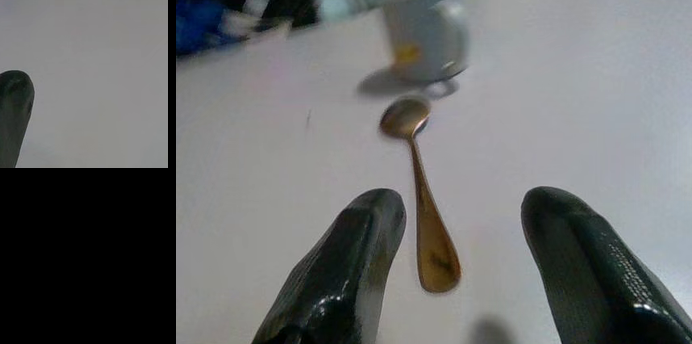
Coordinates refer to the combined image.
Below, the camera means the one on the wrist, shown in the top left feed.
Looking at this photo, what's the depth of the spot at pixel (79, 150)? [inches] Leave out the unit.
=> 6.7
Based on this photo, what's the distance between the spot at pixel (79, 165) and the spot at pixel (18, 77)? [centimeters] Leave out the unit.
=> 8.6
